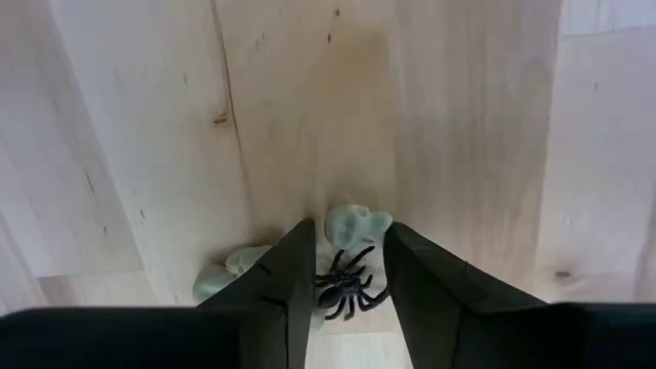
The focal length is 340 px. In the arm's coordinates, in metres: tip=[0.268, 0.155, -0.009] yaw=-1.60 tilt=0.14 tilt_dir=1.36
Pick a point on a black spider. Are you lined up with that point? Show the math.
Black spider: at (346, 287)
Where the gripper would land: (358, 238)
Error right in the image ≈ -0.004 m
Error up in the image ≈ -0.016 m
Image right, in the arm's axes = (cos(yaw), sin(yaw)) = (cos(-1.60), sin(-1.60)) = (-0.029, -1.000)
Image up, in the arm's axes = (-sin(yaw), cos(yaw)) = (1.000, -0.029)
Move = error right · image right + error up · image up = -0.004 · (-0.029, -1.000) + (-0.016) · (1.000, -0.029) = (-0.016, 0.004) m
Target = tip + move = (0.268, 0.155) + (-0.016, 0.004) = (0.252, 0.159) m
Distance to move = √((-0.016)² + 0.004²) = 0.016 m
Lined up (within 0.02 m)? 0.016 < 0.02, so yes
